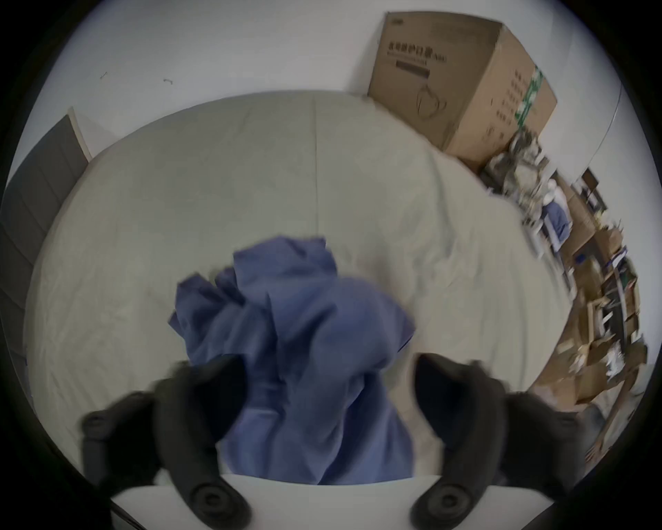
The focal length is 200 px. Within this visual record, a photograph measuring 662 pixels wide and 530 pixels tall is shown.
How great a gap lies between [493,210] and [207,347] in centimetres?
59.6

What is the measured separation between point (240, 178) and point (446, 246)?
0.335 m

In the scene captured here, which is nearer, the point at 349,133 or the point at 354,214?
the point at 354,214

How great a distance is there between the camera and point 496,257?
28.6 cm

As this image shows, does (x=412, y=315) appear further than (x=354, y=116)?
No

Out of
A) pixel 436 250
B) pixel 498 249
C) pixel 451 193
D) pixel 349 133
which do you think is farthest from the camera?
pixel 349 133

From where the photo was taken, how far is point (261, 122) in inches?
14.77

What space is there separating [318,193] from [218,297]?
0.191m

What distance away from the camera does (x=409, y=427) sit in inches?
5.82

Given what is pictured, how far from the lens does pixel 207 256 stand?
19.6 centimetres

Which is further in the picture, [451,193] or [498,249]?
[451,193]

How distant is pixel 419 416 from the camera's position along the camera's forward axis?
154mm

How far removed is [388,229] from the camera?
25.8cm

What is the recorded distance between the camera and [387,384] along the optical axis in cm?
16.8

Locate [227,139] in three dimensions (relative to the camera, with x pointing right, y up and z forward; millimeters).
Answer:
(-223, 270, 323)

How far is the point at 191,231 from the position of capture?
0.207 metres

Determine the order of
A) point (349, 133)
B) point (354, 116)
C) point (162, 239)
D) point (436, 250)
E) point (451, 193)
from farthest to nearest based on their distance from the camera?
point (354, 116)
point (349, 133)
point (451, 193)
point (436, 250)
point (162, 239)

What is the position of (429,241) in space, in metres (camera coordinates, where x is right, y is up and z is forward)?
(0.143, 0.035, 0.262)

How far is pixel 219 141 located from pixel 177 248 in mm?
276

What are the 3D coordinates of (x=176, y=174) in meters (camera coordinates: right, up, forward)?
(-0.281, 0.165, 0.256)

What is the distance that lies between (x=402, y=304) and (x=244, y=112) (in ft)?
2.015

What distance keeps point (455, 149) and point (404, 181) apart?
337mm

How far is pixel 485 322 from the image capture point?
0.219 meters
